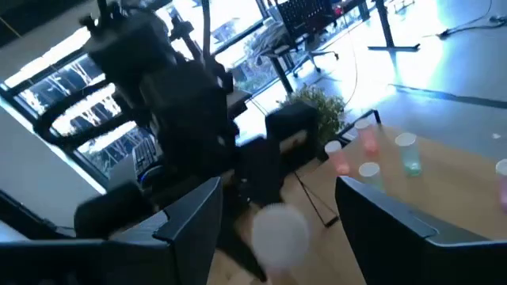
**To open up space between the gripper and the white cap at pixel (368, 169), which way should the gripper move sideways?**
Left

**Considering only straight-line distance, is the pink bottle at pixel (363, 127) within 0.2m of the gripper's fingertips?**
No

